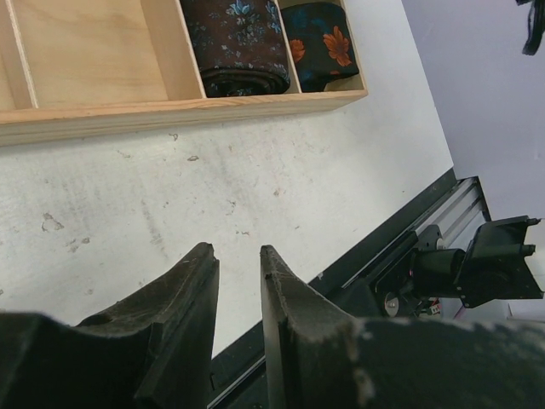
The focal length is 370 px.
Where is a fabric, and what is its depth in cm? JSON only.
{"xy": [234, 25], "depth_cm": 27.9}
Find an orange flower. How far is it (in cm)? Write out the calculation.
Pixel: (337, 43)
Opposite edges: (333, 33), (346, 66)
Size in pixels = √((346 − 333)² + (66 − 33)²) = 35 px
Real size ≈ 3.3 cm
Distance = focal length × real size / size in pixels = 370 × 3.3 / 35 = 34.9 cm
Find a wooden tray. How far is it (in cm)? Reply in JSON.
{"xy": [19, 72], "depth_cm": 20.8}
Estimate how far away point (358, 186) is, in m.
0.46
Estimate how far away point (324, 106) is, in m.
0.40
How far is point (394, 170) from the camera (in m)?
0.52
